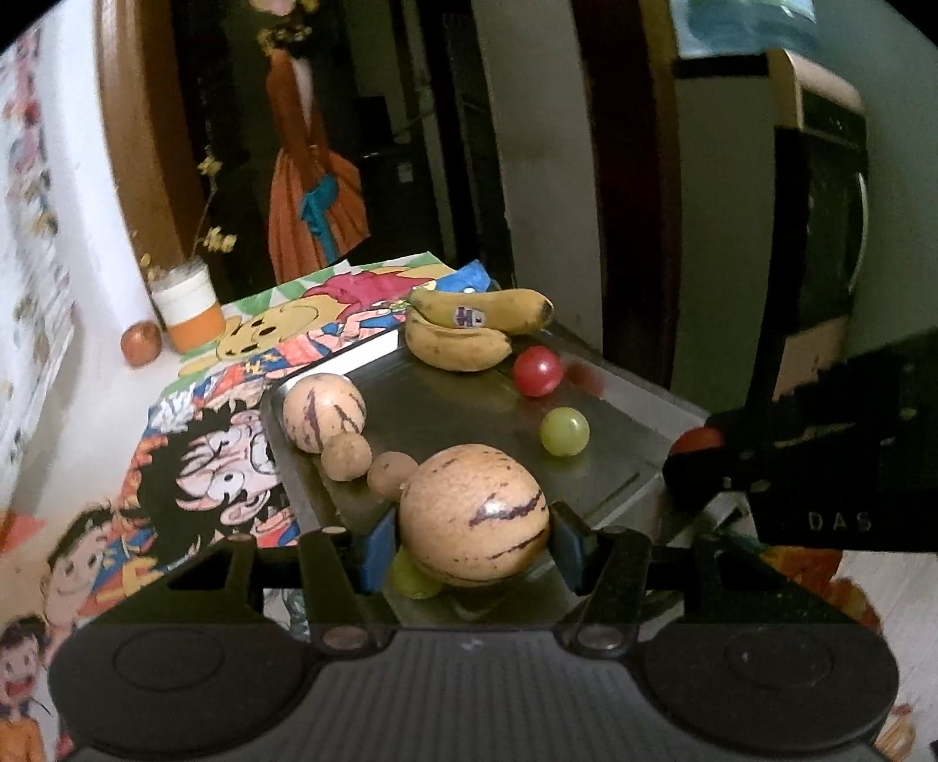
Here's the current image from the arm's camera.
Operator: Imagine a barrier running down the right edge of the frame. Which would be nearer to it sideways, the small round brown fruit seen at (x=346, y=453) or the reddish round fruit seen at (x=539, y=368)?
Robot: The reddish round fruit.
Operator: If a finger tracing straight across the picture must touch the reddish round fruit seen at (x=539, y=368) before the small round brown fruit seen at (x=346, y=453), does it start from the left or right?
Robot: Right.
